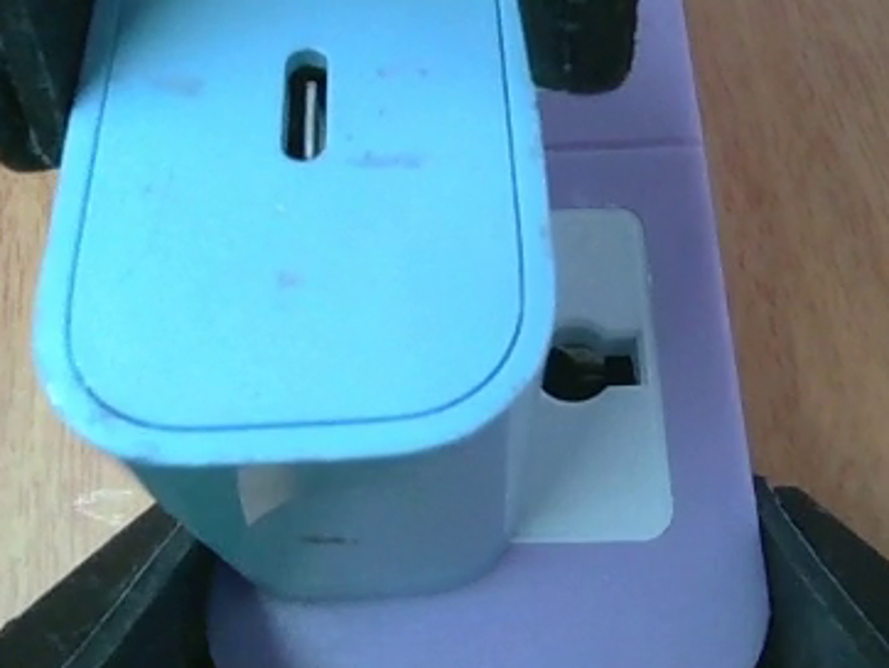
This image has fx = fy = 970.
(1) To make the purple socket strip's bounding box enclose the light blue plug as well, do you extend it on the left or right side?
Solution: Left.
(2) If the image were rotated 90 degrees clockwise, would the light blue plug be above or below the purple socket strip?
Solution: Above.
